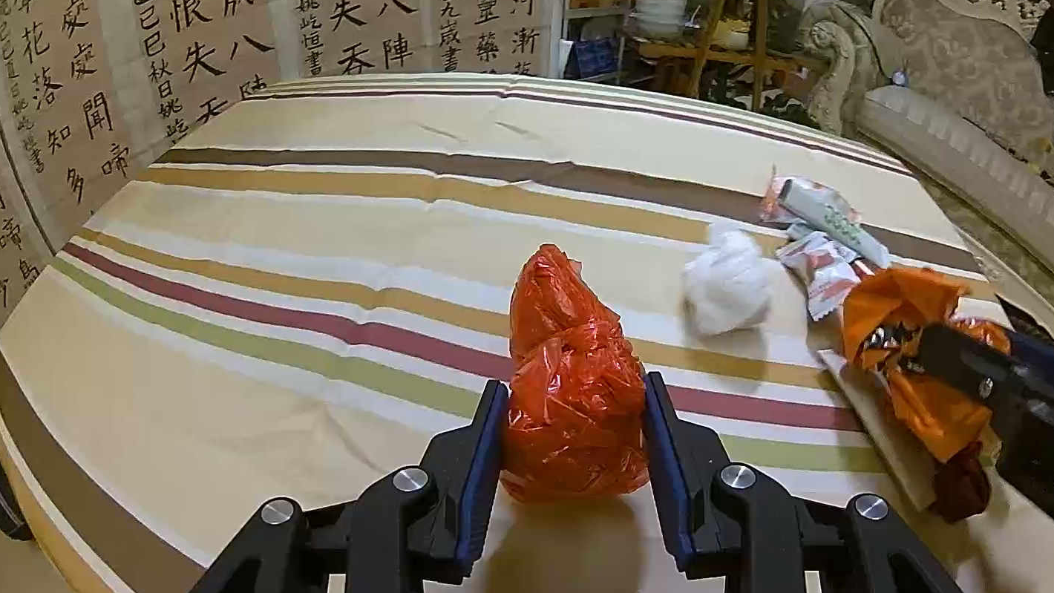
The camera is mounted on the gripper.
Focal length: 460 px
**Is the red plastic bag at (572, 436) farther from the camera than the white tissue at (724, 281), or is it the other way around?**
The white tissue is further.

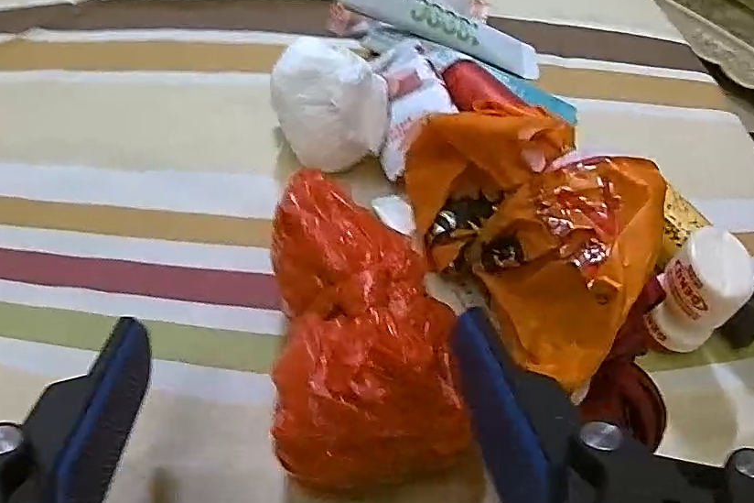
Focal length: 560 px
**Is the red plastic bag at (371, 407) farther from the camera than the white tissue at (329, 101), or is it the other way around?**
The white tissue is further.

